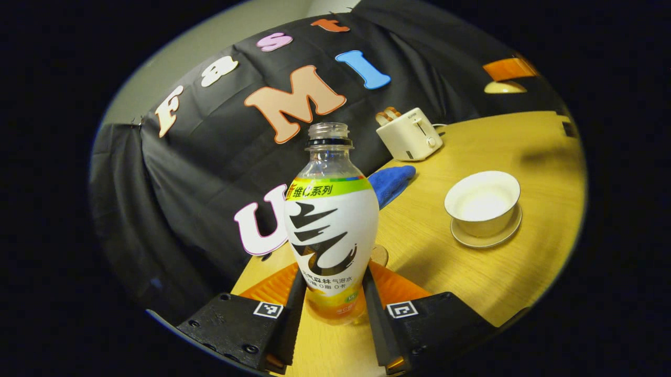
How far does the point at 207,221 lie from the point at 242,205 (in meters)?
0.214

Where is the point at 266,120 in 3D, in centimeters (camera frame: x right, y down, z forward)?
(-28.3, -33.0, 60.1)

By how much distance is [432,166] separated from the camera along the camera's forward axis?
0.367m

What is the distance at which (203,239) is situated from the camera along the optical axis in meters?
0.576

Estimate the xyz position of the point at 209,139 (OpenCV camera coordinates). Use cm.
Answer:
(-57.1, -26.6, 57.7)

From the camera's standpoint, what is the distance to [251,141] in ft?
2.013

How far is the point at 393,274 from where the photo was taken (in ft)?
0.329

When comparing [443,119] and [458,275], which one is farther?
[443,119]

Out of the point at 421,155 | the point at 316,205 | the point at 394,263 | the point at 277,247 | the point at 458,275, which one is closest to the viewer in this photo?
the point at 316,205

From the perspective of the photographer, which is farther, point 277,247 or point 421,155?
point 277,247

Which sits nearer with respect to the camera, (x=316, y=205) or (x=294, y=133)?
(x=316, y=205)

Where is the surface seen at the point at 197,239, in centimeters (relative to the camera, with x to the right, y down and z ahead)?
(-64.3, 25.9, 56.1)

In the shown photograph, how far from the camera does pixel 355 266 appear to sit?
0.285 ft

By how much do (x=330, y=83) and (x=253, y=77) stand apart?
0.379 m

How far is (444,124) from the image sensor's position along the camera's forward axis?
628 mm

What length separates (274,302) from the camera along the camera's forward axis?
6.8 centimetres

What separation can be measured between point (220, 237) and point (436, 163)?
2.923 ft

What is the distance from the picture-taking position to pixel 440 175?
0.303 metres

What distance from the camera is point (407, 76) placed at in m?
0.545

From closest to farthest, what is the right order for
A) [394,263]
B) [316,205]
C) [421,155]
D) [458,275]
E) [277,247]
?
[316,205] < [458,275] < [394,263] < [421,155] < [277,247]

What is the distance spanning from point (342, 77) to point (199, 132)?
734mm

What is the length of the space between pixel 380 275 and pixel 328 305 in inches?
1.87

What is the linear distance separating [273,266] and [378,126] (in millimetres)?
713
